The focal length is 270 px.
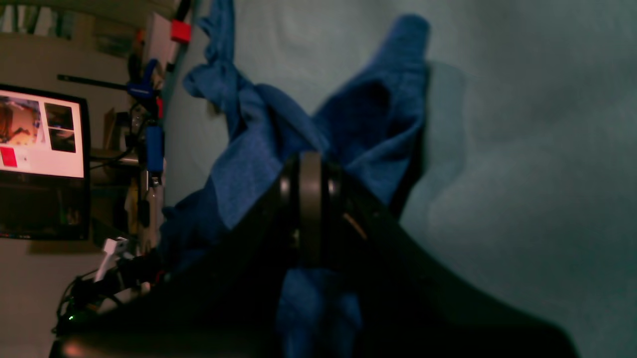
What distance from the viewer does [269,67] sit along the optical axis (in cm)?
24.9

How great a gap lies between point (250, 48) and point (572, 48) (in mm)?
270

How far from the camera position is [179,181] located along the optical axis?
55.7 centimetres

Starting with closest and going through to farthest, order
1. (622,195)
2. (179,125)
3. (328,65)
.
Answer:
(622,195) → (328,65) → (179,125)

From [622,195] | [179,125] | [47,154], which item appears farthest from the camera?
[47,154]

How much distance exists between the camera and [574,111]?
0.083m

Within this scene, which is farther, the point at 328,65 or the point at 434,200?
the point at 328,65

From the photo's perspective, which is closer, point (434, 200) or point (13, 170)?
point (434, 200)

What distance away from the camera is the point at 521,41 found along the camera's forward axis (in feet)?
0.310

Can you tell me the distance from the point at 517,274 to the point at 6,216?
1442 mm

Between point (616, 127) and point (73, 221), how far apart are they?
1.432m

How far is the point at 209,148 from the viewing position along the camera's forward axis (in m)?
0.414

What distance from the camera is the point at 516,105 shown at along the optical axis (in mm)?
95

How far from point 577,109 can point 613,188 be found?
1.00 inches

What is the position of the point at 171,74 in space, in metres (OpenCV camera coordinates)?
(-0.353, -0.250, 0.649)

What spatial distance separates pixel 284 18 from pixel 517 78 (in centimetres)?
19.7

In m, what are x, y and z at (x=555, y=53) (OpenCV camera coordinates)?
(0.076, -0.041, 0.087)

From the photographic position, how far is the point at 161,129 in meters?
0.718

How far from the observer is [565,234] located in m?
0.084

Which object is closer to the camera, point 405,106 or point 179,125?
point 405,106

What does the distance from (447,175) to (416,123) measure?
0.025 m

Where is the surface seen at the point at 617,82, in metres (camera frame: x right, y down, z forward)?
(0.084, -0.027, 0.076)

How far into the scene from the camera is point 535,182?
9.0cm
